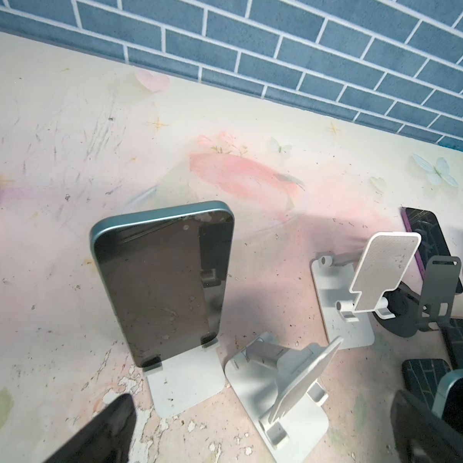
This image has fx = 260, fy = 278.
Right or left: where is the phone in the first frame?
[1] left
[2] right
[1]
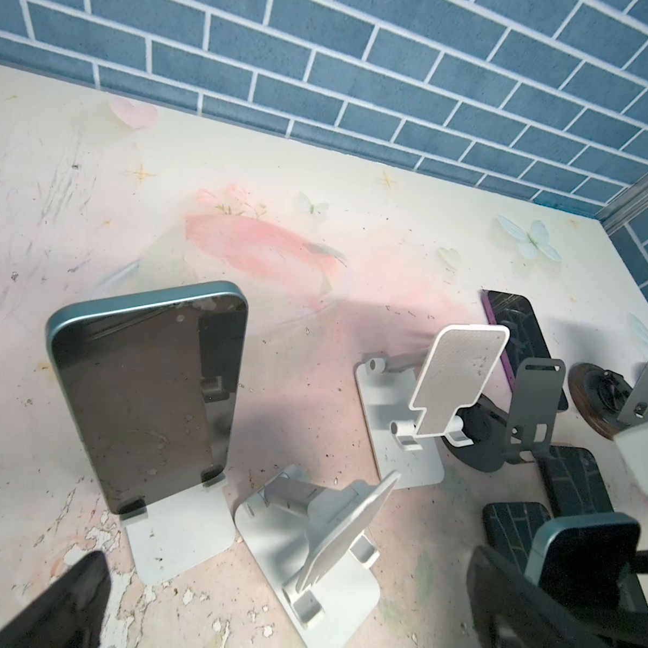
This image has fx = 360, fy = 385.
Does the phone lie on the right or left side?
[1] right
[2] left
[2]
